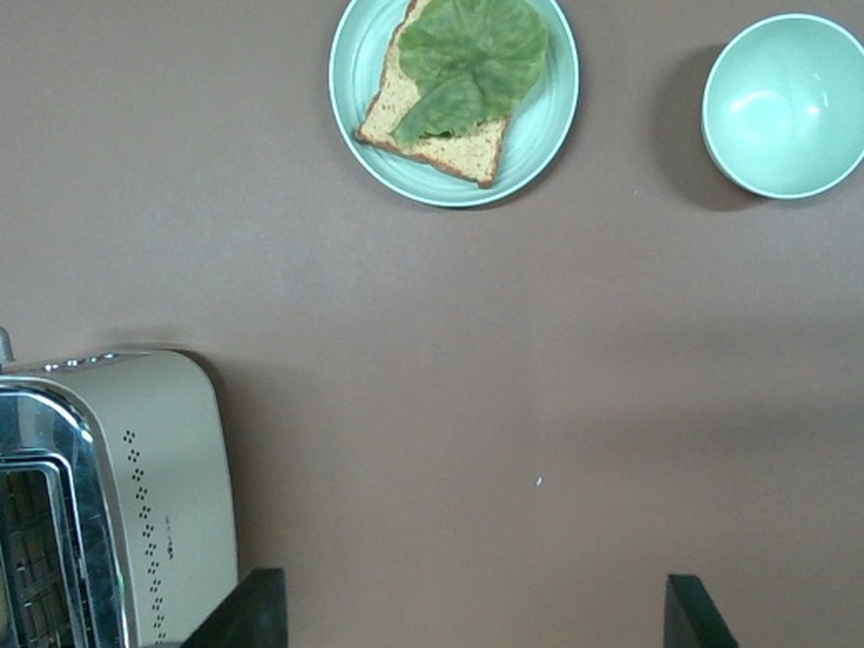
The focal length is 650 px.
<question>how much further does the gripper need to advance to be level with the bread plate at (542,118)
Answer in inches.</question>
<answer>15.1 in</answer>
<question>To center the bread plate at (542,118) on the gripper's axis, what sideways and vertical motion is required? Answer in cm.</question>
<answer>Right: 3.0 cm, up: 23.2 cm</answer>
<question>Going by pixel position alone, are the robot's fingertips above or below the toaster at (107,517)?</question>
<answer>Below</answer>
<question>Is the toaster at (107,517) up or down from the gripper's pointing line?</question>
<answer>Down</answer>
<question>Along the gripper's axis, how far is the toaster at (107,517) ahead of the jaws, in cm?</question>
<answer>23.1 cm</answer>
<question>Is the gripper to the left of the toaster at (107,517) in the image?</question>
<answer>No</answer>
